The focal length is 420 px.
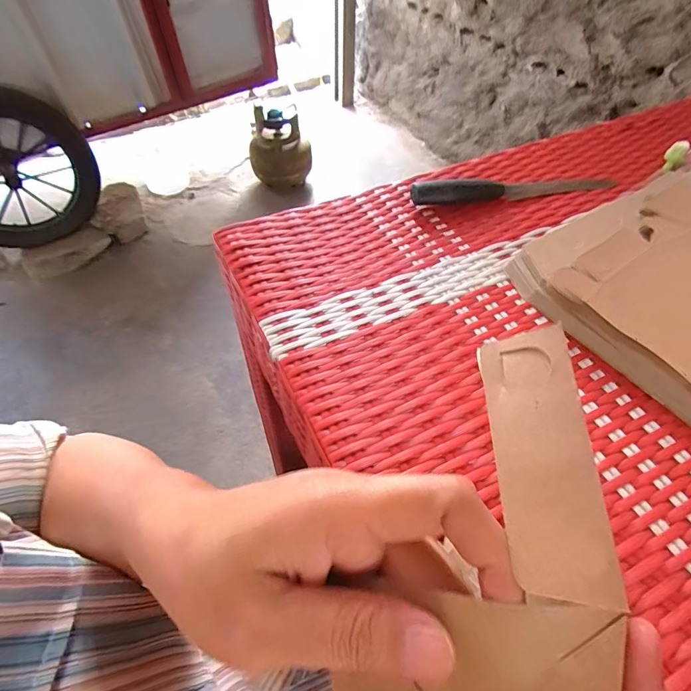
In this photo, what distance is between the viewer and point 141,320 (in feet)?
4.327

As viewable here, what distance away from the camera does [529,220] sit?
47.1cm

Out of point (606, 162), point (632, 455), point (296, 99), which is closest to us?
point (632, 455)

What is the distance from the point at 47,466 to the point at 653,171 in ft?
2.284

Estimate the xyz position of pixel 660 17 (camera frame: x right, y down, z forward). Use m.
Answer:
(0.798, -0.830, 1.074)

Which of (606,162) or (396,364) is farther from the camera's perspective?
(606,162)

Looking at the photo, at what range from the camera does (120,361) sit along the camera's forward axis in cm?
127.2

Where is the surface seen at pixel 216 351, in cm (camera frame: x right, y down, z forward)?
(-38.4, 1.7, 126.1)

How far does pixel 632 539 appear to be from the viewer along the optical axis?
26.8cm

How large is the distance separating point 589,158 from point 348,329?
16.96 inches

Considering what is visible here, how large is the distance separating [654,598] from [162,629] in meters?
0.286

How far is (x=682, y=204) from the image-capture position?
435 millimetres

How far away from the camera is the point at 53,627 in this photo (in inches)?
7.52

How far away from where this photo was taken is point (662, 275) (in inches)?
14.68

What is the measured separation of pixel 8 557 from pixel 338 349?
23.6 cm

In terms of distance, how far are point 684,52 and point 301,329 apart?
136.5cm

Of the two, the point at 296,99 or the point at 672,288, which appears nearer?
the point at 672,288

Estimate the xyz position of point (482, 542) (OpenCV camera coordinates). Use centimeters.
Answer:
(3.9, 5.6, 12.1)

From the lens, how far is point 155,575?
151mm

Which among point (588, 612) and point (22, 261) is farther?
point (22, 261)

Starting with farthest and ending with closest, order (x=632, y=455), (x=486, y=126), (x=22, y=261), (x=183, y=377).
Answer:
(x=486, y=126) → (x=22, y=261) → (x=183, y=377) → (x=632, y=455)

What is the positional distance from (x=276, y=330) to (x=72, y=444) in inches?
6.63

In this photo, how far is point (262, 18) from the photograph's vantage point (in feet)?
4.918
